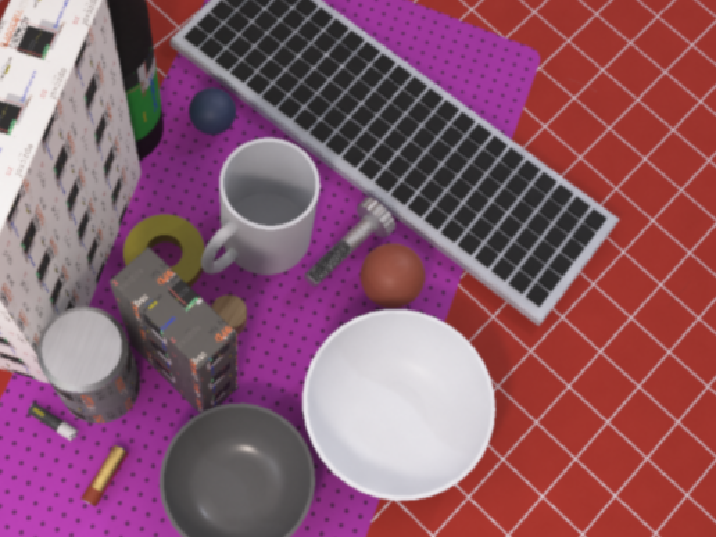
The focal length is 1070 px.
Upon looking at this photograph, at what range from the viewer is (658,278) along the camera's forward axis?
39.23 inches

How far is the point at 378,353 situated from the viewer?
3.048 feet

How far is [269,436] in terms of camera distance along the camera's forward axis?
0.891m

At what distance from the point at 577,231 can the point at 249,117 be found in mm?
322

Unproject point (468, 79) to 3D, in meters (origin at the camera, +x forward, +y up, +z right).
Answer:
(1.046, 0.183, 0.107)

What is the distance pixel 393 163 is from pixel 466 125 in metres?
0.082

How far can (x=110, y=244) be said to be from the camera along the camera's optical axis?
3.082 feet

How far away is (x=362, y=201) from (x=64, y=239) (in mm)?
281

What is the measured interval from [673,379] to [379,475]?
284 mm

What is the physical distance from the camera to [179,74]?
3.328ft

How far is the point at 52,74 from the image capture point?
684mm

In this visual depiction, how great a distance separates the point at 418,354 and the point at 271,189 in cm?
20.0

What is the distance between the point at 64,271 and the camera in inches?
32.12

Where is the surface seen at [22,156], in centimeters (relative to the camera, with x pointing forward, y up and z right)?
(66.3, 6.9, -20.7)

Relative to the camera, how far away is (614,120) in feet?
3.439

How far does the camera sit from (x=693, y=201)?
1027 mm

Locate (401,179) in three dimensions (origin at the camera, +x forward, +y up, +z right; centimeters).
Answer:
(98.7, 8.1, 4.0)
